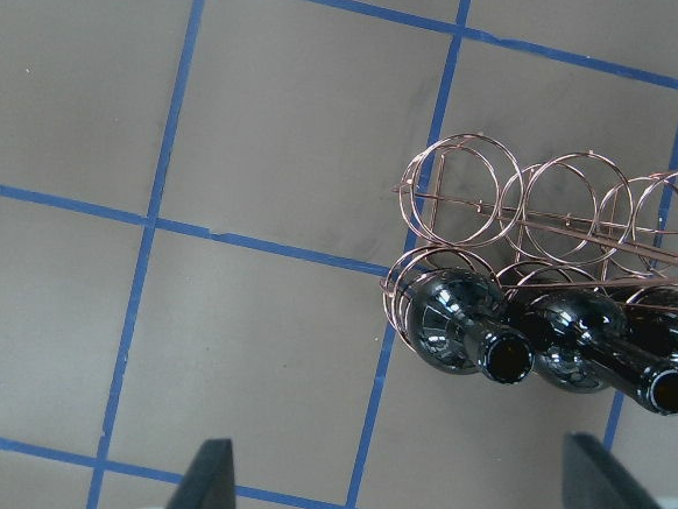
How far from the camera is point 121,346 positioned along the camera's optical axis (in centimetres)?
52.4

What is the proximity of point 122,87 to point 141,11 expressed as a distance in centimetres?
7.3

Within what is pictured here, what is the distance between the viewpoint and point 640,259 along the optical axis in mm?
524

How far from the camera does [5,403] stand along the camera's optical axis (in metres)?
0.53

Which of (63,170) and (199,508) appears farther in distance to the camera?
(63,170)

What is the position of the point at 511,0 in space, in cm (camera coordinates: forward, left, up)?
(50.5, -16.6, 24.3)

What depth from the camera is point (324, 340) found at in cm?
52.6

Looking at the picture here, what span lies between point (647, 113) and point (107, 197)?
0.53 m

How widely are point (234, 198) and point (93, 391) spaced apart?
230 millimetres

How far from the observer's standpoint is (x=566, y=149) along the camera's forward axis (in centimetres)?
51.5

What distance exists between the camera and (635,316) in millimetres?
398

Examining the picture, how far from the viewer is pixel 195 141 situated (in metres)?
0.51

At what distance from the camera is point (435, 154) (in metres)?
0.52

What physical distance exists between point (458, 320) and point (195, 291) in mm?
285

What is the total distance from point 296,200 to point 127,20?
229 millimetres

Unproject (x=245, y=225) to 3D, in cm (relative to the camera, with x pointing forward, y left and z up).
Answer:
(51.8, 8.9, 2.8)

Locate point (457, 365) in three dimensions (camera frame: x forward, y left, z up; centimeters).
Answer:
(37.2, -8.2, -7.7)

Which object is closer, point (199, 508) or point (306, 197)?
point (199, 508)

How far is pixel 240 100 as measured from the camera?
0.51 metres

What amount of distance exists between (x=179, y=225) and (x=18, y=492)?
0.30 metres

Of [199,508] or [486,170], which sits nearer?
[199,508]
